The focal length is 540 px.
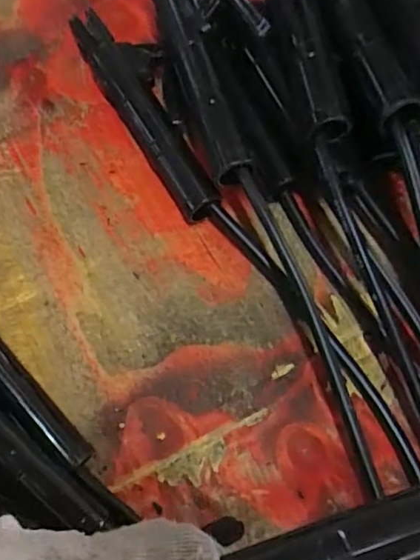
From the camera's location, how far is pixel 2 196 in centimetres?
38.3

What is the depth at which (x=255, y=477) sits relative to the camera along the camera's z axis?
1.122 ft

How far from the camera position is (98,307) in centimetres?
36.6

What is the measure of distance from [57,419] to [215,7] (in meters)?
0.306

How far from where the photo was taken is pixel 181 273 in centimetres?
38.9

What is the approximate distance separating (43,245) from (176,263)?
9.6 cm

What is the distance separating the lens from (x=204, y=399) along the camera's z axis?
0.354 meters

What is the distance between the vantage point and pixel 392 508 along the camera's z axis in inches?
9.47

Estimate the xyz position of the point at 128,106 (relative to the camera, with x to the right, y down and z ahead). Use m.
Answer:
(-0.065, -0.130, 0.418)

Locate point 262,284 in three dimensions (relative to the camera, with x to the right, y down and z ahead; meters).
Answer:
(0.034, 0.005, 0.397)

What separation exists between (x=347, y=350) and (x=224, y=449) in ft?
0.372

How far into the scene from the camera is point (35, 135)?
411 millimetres

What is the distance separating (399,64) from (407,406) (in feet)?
0.718

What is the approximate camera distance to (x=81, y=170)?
0.407 meters

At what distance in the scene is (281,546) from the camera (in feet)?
0.746

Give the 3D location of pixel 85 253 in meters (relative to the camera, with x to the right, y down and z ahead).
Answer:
(-0.091, -0.018, 0.379)

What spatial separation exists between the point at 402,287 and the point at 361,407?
87 millimetres

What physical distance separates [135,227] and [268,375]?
14.0cm
